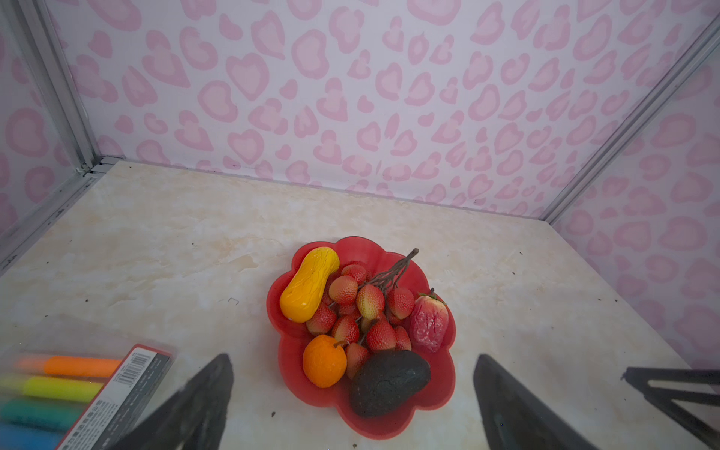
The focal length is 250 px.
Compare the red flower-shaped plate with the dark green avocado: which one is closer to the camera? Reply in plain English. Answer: Closer: the dark green avocado
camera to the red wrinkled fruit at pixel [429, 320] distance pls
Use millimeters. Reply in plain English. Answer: Close to 328 millimetres.
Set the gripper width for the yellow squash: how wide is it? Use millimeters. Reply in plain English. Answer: It measures about 43 millimetres.
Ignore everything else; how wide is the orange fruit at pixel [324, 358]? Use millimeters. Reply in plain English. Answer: 48 millimetres wide.
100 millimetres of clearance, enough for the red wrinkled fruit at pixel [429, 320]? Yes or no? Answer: yes
